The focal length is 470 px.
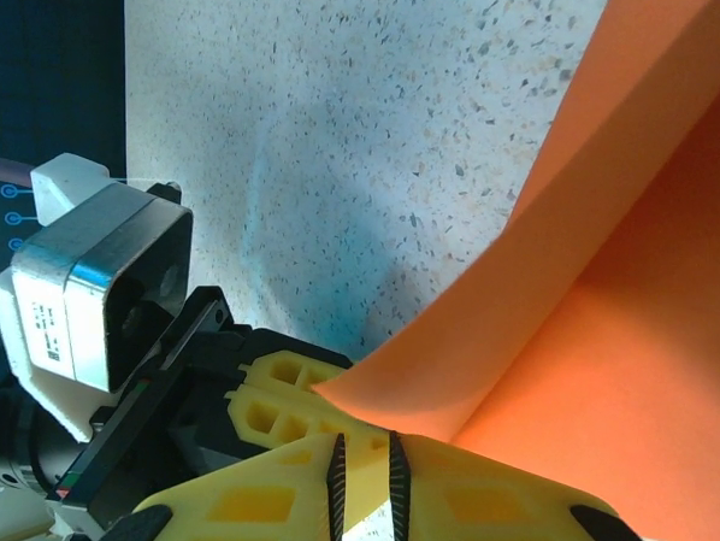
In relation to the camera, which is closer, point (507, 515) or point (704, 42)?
point (507, 515)

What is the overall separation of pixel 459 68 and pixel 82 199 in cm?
11.6

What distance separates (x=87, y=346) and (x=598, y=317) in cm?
12.5

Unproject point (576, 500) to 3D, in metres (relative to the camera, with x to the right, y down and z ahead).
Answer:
(0.029, 0.031, 0.062)

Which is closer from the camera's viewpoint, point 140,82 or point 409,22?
point 409,22

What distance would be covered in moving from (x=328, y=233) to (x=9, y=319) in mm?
128

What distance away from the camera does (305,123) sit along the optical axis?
0.224m

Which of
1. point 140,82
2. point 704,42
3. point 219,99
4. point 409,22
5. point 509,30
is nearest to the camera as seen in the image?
point 704,42

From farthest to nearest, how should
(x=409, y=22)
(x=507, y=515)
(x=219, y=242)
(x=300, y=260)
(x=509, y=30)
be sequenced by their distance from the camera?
(x=219, y=242), (x=300, y=260), (x=409, y=22), (x=509, y=30), (x=507, y=515)

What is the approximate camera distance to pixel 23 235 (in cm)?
61.9

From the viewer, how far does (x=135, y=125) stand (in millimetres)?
533

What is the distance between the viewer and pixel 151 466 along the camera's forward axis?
0.142m

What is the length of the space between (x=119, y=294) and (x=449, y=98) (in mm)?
111

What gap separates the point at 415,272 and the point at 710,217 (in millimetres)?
92

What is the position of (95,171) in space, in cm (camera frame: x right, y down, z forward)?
(-7.7, -2.9, 13.8)

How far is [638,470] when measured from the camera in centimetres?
11.0

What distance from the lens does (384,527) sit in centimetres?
19.9

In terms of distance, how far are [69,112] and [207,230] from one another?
37.3 cm

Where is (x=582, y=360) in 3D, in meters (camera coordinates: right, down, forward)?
(0.057, 0.023, 0.119)

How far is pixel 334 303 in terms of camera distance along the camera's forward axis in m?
0.217

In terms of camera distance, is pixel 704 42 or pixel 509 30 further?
pixel 509 30

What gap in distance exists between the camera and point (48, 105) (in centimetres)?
57.1

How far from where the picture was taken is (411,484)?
0.067 metres
